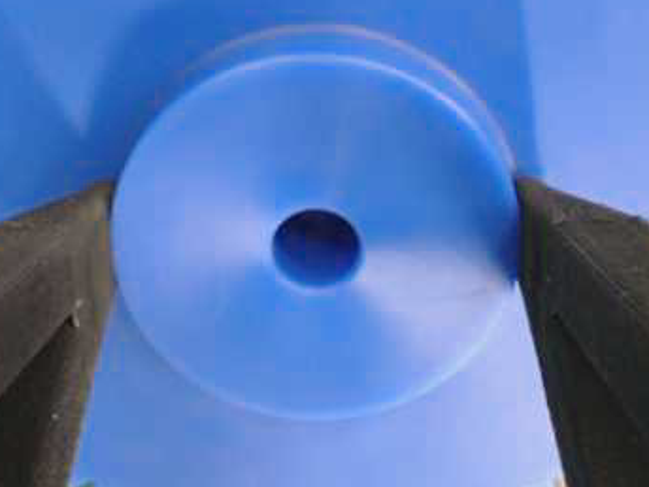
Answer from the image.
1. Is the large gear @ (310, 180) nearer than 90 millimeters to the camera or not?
Nope.
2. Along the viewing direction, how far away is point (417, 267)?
Around 161 millimeters.
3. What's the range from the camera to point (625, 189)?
Around 173 millimeters.
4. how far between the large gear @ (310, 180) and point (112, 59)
Around 34 millimeters.
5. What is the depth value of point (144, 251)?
Around 161 millimeters.
